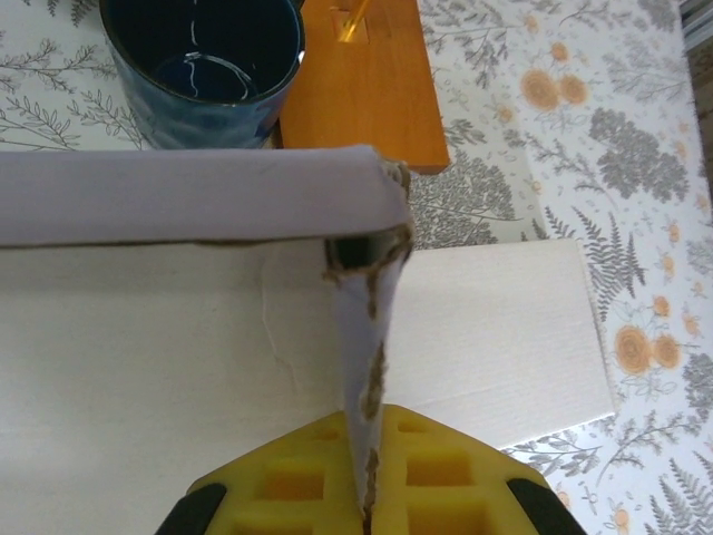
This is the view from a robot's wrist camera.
### Is the orange wooden board at (357, 78) farther from the camera than the blue cup at (206, 56)? Yes or no?
Yes

### Which is nearer to us in this shot, the point at (355, 39) or the point at (163, 96)? Tell me briefly.
The point at (163, 96) is closest.

### distance from camera to the point at (607, 176)? Tell me briefly.
I'd estimate 15.6 in.

